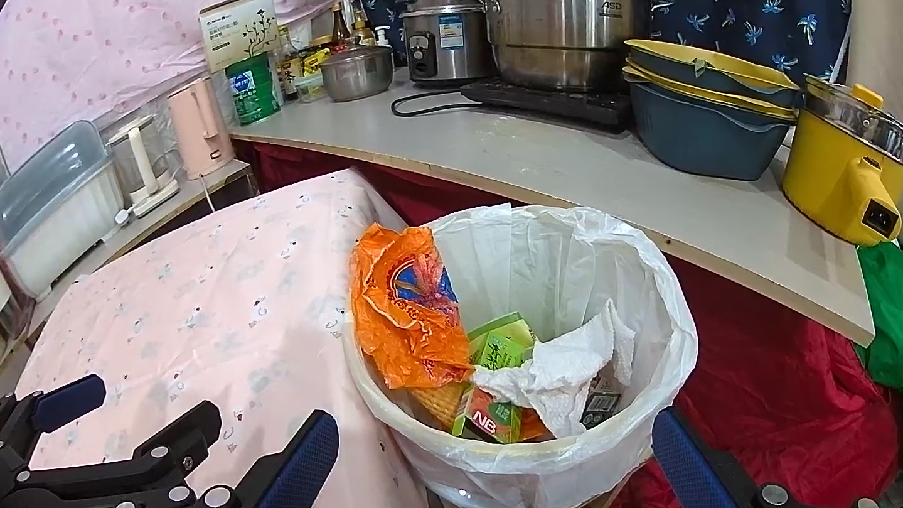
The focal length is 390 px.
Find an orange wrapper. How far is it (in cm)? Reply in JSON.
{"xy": [404, 307], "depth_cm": 26.6}
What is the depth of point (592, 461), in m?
0.222
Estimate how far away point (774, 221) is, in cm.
33.3
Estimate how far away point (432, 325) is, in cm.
27.8
